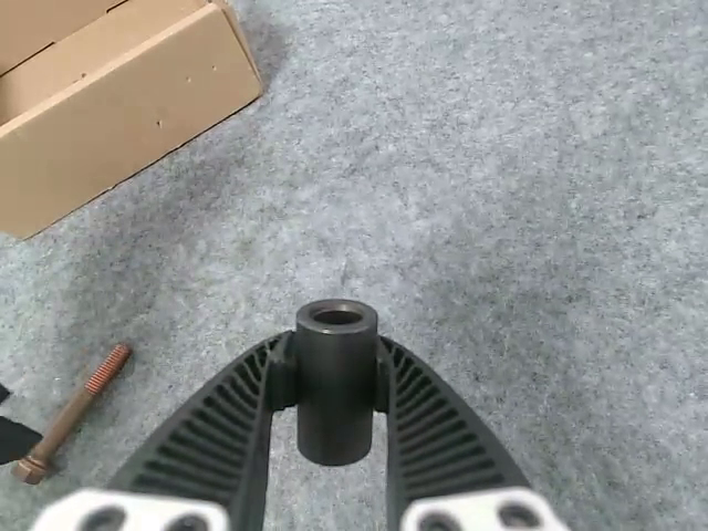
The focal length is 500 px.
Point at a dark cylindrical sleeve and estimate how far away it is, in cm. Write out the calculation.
Position in the image: (334, 382)
Endpoints: (336, 299), (336, 465)
Size in the image = 465 - 299 = 166 px
True size ≈ 4.3 cm
Depth = focal length × true size / size in the image = 500 × 4.3 / 166 = 13.0 cm
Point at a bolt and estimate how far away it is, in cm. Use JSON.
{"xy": [72, 415], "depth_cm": 24.8}
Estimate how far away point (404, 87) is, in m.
0.313
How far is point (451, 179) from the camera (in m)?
0.275
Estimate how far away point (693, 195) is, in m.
0.244
